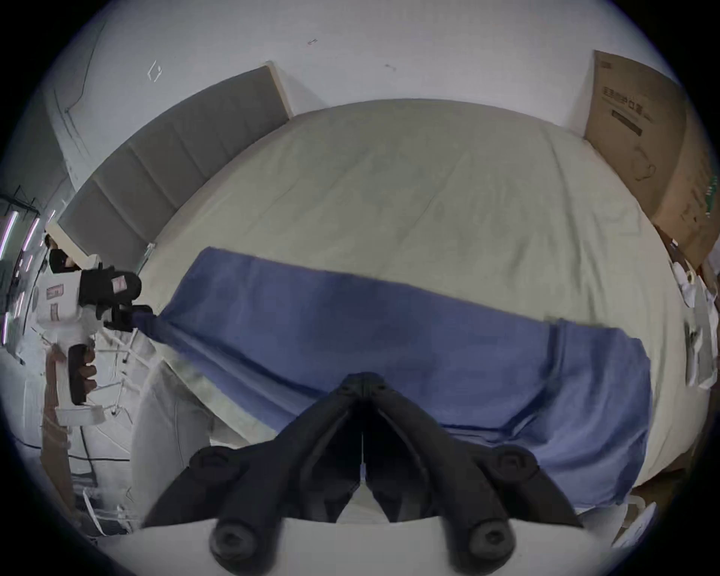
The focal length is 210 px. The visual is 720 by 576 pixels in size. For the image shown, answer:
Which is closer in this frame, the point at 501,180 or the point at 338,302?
the point at 338,302

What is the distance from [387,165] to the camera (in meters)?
0.340

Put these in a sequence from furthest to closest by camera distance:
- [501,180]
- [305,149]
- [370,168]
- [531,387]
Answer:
1. [305,149]
2. [370,168]
3. [501,180]
4. [531,387]

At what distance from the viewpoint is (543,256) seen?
190 millimetres

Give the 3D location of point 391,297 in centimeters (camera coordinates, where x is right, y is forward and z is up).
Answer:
(3.1, 20.6, -0.9)

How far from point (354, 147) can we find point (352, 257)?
0.323 meters

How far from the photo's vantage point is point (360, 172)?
0.343 m

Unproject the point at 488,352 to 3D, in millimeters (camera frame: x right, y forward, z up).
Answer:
(111, 158, -55)

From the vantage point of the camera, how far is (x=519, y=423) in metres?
0.117

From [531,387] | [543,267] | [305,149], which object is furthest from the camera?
[305,149]

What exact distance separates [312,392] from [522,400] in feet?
0.591

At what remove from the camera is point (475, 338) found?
6.59 inches

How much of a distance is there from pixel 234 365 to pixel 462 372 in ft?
0.722

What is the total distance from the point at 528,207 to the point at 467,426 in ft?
0.969

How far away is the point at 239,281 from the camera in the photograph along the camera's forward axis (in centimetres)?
25.9

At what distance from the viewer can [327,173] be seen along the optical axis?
0.365 metres

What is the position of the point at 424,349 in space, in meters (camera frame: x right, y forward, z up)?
(0.055, 0.172, -0.052)

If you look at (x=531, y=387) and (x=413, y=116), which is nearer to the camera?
(x=531, y=387)

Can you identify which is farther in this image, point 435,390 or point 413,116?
point 413,116

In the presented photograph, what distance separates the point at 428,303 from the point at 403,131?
466mm

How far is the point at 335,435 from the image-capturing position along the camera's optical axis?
62 mm

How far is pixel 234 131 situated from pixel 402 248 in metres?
0.929

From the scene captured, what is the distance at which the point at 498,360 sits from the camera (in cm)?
15.2
